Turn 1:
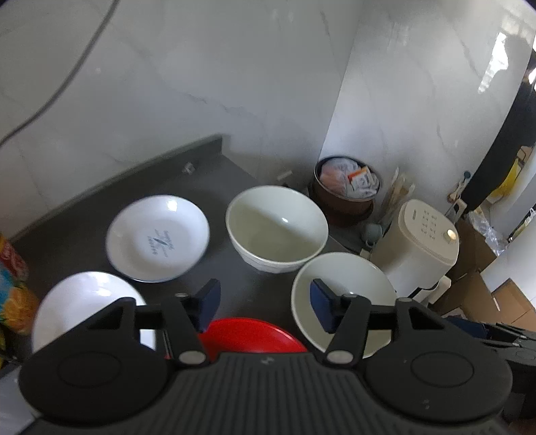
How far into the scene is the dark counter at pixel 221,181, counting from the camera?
54.1 cm

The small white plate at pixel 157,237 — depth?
40.8 cm

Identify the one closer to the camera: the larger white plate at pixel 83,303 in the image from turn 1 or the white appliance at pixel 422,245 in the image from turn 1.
The larger white plate

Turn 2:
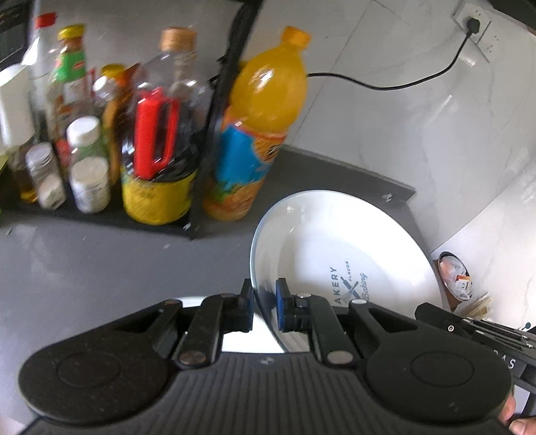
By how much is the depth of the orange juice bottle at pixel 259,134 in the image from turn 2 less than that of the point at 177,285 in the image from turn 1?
9.0 cm

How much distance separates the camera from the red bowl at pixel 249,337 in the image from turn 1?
27.0 cm

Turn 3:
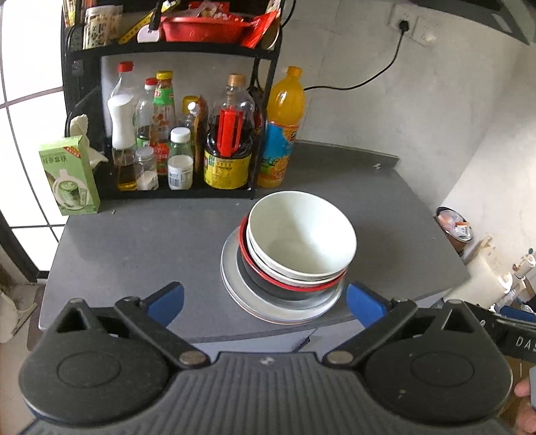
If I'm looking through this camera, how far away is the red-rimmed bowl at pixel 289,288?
31.4 cm

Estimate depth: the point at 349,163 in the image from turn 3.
81.4 cm

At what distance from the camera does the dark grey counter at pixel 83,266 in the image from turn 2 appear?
26.4 cm

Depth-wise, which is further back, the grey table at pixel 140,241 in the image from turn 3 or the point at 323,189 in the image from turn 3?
The point at 323,189 in the image from turn 3

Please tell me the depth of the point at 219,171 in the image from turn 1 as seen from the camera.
56.4 cm

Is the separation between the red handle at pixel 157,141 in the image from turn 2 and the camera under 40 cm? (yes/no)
Yes

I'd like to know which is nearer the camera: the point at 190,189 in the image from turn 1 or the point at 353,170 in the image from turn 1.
The point at 190,189 in the image from turn 1

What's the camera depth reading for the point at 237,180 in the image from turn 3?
53.8 cm

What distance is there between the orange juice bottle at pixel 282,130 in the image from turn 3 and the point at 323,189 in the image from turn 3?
22.6 cm

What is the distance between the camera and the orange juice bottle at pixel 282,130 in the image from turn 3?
51.1 cm

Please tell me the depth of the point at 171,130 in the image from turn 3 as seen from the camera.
48.0 cm

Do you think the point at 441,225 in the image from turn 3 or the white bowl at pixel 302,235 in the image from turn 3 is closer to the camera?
The white bowl at pixel 302,235 in the image from turn 3

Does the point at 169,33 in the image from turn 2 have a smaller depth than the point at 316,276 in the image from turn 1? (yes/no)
Yes

